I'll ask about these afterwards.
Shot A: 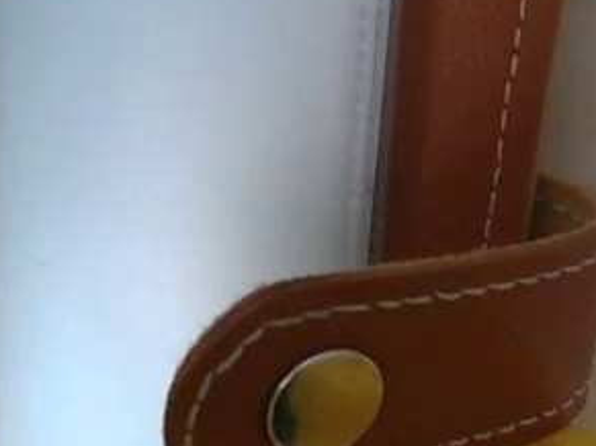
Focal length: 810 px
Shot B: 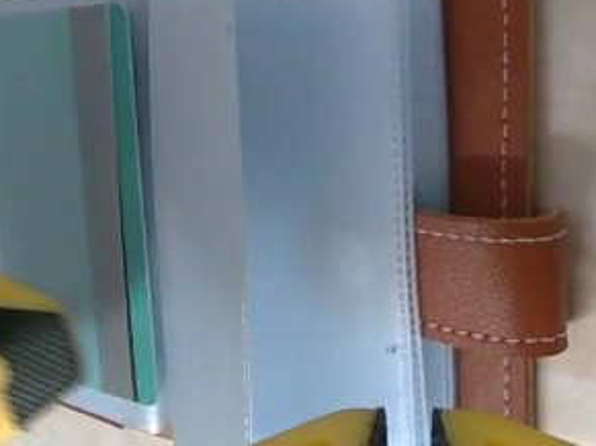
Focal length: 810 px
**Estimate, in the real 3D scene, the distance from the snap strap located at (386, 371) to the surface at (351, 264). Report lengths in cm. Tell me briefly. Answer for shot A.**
Somewhere around 2.2cm.

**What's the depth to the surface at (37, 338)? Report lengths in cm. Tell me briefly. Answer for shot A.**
10.8cm or so.

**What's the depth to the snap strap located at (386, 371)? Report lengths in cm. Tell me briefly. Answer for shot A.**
Approximately 6.6cm.

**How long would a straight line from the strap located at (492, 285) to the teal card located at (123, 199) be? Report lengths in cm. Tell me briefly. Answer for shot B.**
About 8.3cm.

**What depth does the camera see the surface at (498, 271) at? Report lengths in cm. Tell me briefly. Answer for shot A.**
6.7cm.

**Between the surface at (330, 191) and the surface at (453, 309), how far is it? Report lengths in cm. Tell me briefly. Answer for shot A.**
Straight line: 2.2cm.

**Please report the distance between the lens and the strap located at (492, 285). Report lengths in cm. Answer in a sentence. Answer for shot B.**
The strap located at (492, 285) sits about 11.9cm away.

